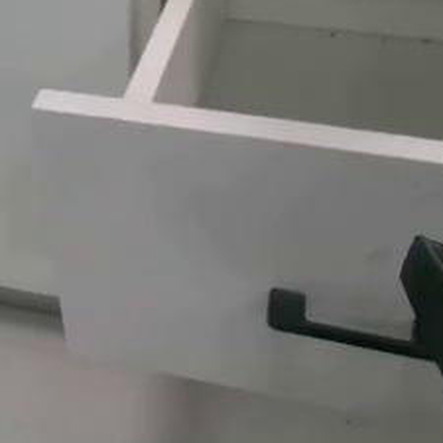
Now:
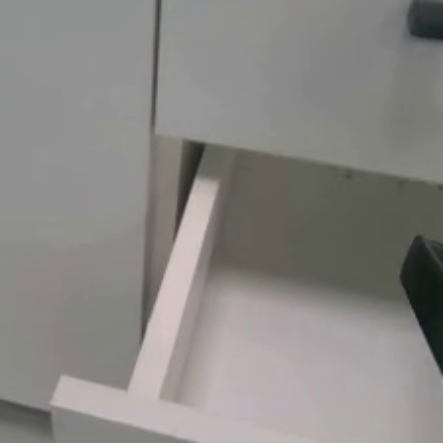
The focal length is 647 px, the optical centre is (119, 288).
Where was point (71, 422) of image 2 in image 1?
[50, 129]
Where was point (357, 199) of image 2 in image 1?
[342, 51]
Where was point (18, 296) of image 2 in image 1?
[12, 151]
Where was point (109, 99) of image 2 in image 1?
out of view
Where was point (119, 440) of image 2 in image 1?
[97, 145]
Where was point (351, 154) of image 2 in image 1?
out of view
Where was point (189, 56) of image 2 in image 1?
out of view
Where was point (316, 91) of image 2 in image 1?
out of view
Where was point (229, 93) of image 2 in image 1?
out of view
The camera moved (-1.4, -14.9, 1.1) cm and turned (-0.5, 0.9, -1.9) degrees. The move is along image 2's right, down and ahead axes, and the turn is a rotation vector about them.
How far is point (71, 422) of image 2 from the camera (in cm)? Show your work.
Match in image 1: (50, 129)
Lens distortion: small
Corrected for the turn = (50, 129) rotated by (0.5, -0.9, 1.9) degrees = (45, 120)
Disparity in y = 120 - 422 = -302 px
Pixels from centre = 120 - 288 = -168 px
Depth = (focal length × move down - pixels from centre × move ahead) / disparity = (647 × (-14.9) - (-168) × 1.1) / (-302) = (-9640.3 - (-184.8)) / (-302) = -9455.5 / (-302) = 31.3 cm
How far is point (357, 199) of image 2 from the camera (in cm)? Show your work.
Match in image 1: (342, 51)
Lens distortion: small
Corrected for the turn = (342, 51) rotated by (0.5, -0.9, 1.9) degrees = (339, 53)
Disparity in y = 53 - 199 = -146 px
Pixels from centre = 53 - 288 = -235 px
Depth = (focal length × move down - pixels from centre × move ahead) / disparity = (647 × (-14.9) - (-235) × 1.1) / (-146) = (-9640.3 - (-258.5)) / (-146) = -9381.8 / (-146) = 64.3 cm
